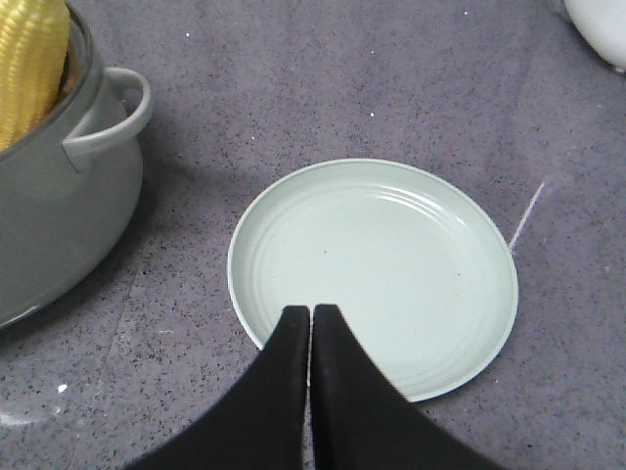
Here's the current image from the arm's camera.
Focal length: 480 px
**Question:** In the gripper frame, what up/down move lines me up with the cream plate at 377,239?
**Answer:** 77 millimetres down

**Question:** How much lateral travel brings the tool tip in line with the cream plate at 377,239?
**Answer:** 52 millimetres right

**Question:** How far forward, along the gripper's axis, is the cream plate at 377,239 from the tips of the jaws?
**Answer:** Around 240 millimetres

